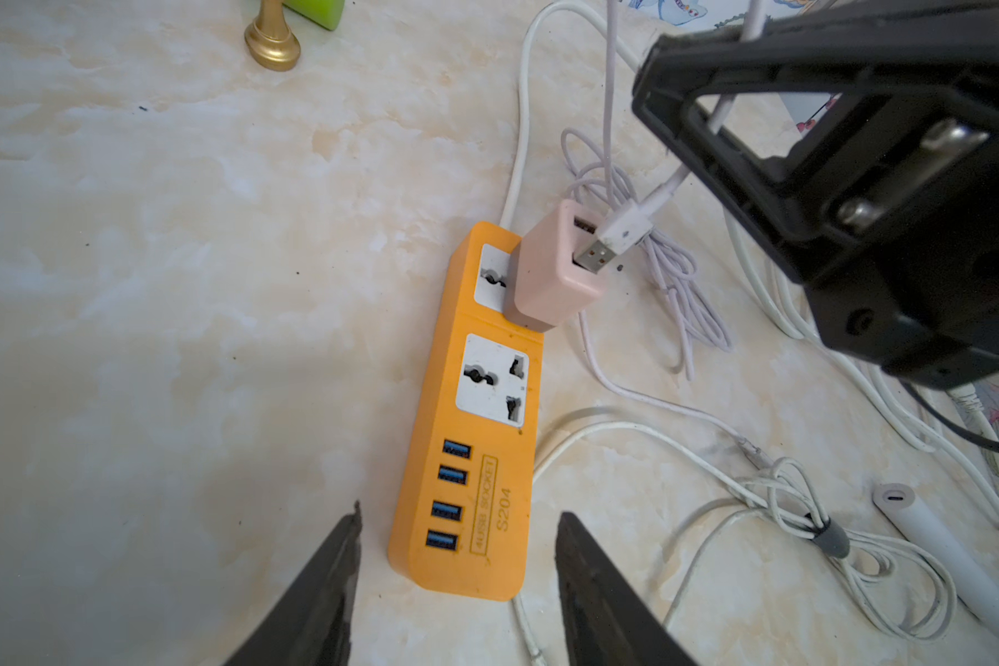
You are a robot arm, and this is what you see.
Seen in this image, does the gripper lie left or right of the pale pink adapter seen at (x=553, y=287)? Left
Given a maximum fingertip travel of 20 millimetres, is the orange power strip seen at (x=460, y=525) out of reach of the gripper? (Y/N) Y
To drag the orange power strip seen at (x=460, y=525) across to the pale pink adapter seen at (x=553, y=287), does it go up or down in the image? Up
